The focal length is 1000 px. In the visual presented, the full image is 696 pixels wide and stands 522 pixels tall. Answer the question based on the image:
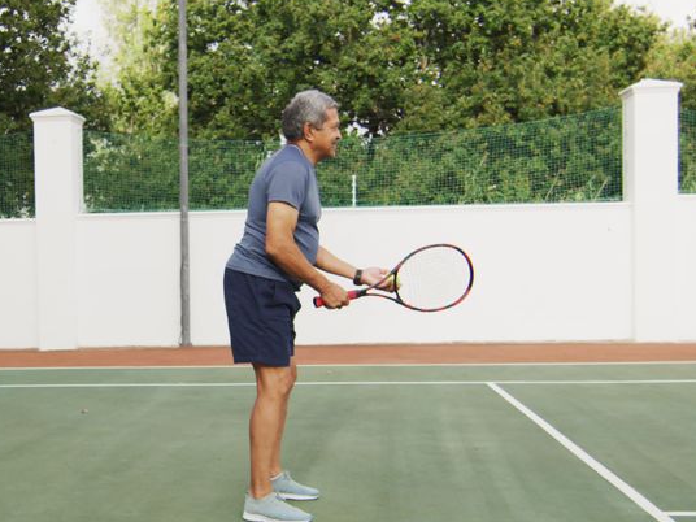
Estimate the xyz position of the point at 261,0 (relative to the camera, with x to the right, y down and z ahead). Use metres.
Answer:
(-2.12, -6.33, 24.42)

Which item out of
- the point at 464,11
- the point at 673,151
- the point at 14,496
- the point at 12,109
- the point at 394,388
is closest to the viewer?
the point at 14,496

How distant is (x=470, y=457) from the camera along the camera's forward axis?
17.2ft

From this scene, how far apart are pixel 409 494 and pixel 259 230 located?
1394 millimetres

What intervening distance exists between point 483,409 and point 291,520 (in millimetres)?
3190

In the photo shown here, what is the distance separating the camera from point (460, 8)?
25.5 metres

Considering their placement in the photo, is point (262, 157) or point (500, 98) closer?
point (262, 157)

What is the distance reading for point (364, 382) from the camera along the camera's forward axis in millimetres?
8332

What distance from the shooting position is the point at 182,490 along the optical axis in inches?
175

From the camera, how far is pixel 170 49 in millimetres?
25551

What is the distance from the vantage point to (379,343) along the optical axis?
11673 millimetres

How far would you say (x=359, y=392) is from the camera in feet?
25.3

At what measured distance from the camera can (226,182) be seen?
11791mm

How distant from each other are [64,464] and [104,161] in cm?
721

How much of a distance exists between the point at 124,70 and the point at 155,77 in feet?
25.5

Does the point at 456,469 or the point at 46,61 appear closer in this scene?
the point at 456,469

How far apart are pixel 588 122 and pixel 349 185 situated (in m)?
2.84

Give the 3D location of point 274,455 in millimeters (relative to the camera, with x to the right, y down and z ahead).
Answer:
(-312, 827, 4229)

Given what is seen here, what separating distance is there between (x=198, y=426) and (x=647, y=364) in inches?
199

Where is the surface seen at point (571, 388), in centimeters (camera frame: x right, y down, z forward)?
(169, 98, 793)

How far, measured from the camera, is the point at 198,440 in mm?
5665

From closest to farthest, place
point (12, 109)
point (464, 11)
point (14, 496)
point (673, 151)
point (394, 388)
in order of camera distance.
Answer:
1. point (14, 496)
2. point (394, 388)
3. point (673, 151)
4. point (12, 109)
5. point (464, 11)
